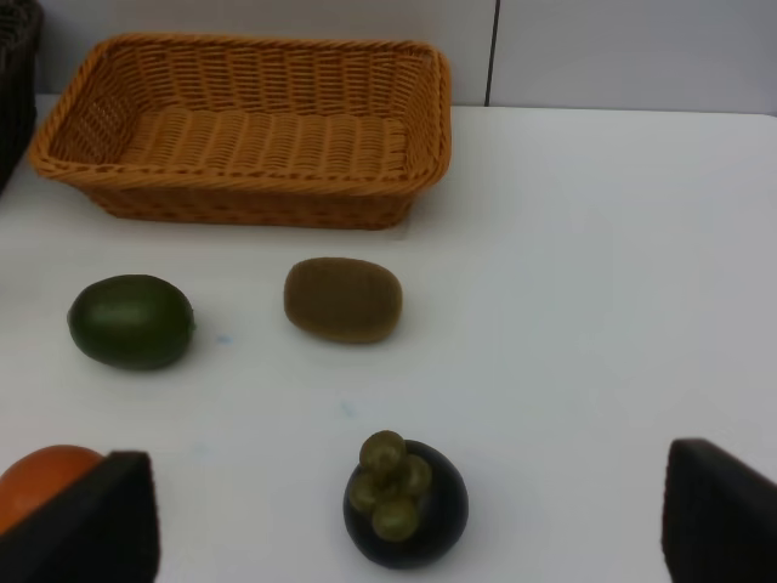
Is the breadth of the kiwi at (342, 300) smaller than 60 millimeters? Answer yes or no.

No.

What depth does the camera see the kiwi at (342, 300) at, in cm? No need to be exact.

Roughly 46 centimeters.

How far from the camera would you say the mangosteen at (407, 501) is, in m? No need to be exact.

It's about 0.35 meters away.

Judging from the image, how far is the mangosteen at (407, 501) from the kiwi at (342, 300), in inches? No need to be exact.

6 inches

